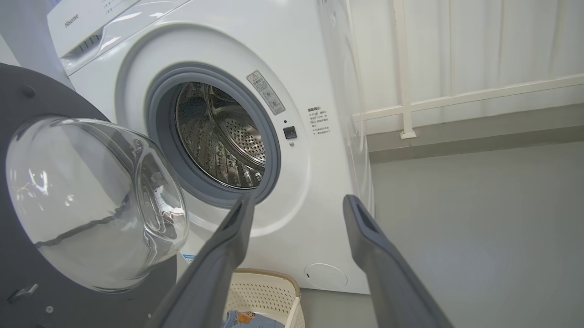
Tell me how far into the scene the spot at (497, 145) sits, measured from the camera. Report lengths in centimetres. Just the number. 87.4
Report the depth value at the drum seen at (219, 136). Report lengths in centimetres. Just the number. 67.9
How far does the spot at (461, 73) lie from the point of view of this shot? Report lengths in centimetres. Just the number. 90.6
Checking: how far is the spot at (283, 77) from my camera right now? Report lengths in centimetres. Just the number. 33.3
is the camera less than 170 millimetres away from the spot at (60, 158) No
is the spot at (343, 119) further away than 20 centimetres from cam Yes
